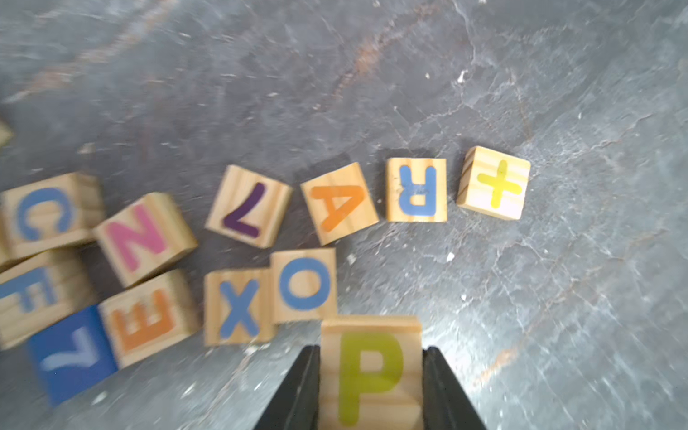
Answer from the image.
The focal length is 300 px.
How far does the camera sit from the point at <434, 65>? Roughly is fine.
It's 17 centimeters away.
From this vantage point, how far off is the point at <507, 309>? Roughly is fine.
I'd say 16 centimeters.
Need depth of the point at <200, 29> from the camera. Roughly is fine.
The depth is 17 centimeters.
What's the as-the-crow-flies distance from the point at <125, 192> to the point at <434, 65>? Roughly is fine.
About 18 centimeters, straight-line.
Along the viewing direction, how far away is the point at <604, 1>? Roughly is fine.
17 centimeters, roughly.
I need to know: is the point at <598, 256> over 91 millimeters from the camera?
yes
